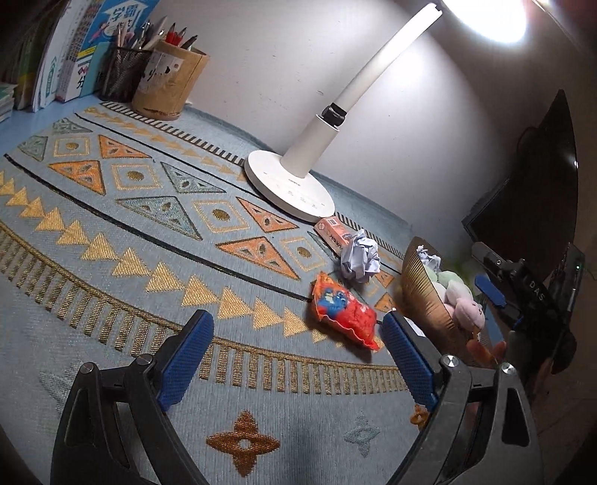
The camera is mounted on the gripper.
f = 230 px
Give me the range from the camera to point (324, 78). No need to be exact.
around 12 inches

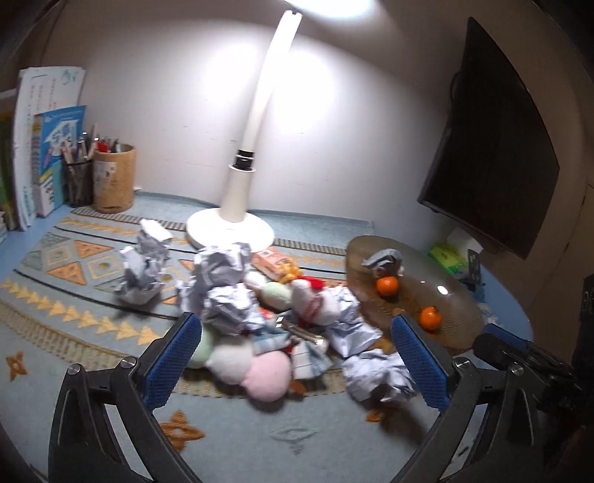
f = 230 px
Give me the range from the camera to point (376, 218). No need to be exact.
around 22 inches

